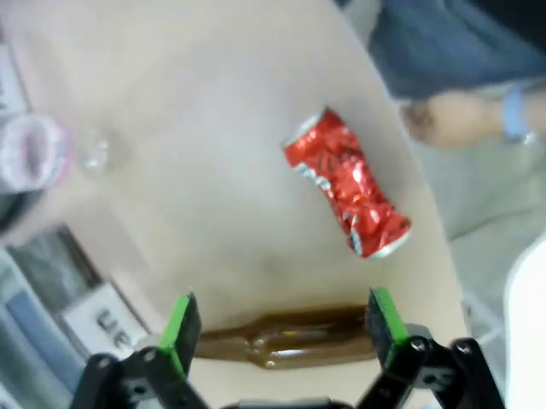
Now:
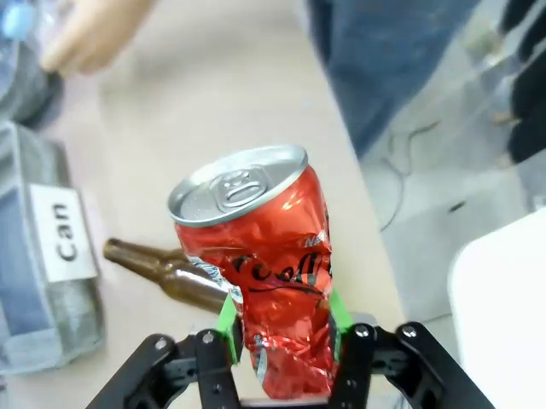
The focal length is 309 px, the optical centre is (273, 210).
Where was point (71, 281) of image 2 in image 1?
hidden
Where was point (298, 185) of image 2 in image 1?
moved
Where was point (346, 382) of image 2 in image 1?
on the gripper
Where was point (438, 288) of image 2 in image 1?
[457, 206]
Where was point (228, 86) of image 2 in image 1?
[264, 118]
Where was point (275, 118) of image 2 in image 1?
hidden
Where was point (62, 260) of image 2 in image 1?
hidden
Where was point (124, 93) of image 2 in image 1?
[119, 146]
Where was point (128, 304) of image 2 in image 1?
[211, 375]
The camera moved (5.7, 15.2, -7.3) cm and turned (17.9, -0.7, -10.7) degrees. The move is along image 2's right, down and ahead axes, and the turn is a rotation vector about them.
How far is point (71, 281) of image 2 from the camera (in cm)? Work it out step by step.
Same point in image 1: hidden, so can't triangulate
Depth by eye ~ 27.7 cm
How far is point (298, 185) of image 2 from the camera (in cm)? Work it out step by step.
Same point in image 1: it moved, so can't triangulate
Depth by eye ~ 10.7 cm
